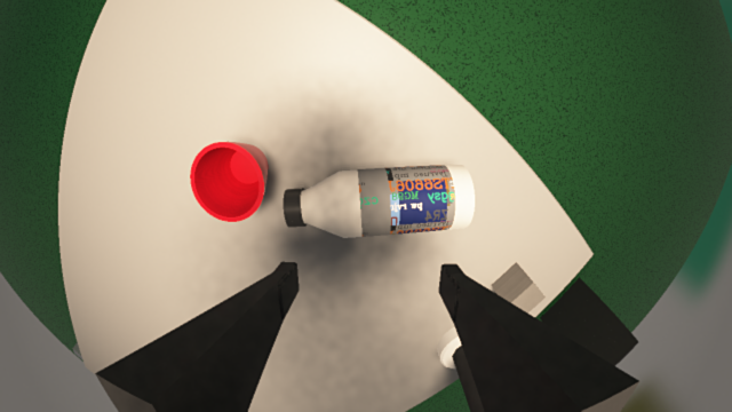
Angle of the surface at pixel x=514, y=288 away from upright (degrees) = 0
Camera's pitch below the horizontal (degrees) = 67
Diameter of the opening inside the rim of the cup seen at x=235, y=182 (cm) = 5
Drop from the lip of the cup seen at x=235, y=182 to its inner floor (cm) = 5
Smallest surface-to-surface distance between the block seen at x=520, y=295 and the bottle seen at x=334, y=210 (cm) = 11
